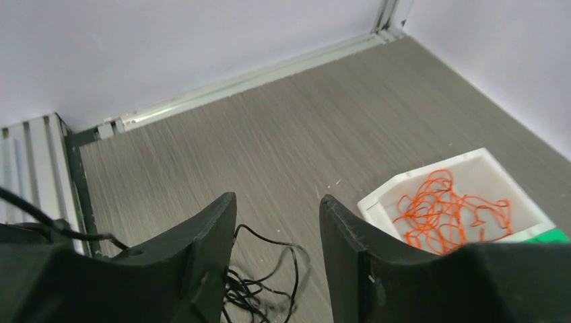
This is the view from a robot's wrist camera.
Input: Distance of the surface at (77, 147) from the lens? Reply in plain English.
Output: Around 18.9 inches.
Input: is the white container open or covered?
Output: It's open at the top, so you can see inside.
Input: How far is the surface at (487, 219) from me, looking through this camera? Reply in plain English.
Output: Roughly 14.9 inches from the viewpoint.
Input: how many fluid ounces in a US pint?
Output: 16 US fluid ounces
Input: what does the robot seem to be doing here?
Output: It looks like it's picking up or sorting tangled cables or strands, with orange ones already in a container.
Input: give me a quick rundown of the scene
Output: Two dark gripper fingers point down over a grey-brown surface, with tangled black strands between and below them. A white container holding orange strands sits on the right, with a bit of bright green next to it. Pale walls or panels and a light metal-looking frame border the surface.
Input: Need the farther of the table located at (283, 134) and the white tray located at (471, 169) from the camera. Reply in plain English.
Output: The table is more distant.
